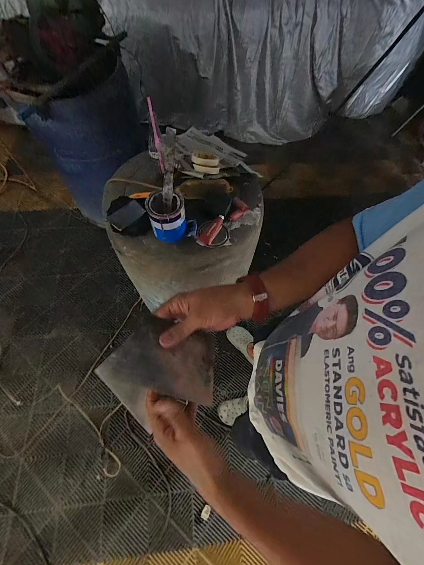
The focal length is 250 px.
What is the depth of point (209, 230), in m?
0.777
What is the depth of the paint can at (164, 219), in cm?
72.9
